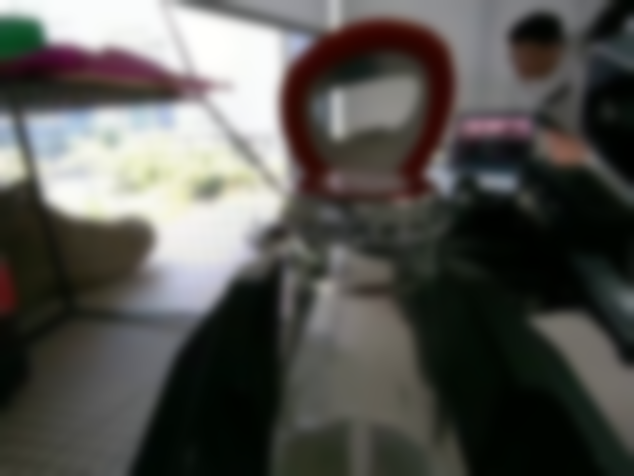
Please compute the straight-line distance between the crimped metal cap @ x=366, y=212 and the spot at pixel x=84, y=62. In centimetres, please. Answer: 16.6 centimeters
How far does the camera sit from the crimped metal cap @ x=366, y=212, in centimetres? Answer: 6.8 centimeters
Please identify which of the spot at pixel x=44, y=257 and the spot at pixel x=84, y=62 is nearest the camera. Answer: The spot at pixel x=84, y=62
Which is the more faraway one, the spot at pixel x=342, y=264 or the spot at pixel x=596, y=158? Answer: The spot at pixel x=596, y=158
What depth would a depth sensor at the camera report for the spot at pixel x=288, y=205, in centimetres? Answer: 7.4 centimeters
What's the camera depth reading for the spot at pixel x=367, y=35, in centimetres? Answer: 7.1 centimeters
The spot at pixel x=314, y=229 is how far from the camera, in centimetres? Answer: 7.0 centimeters
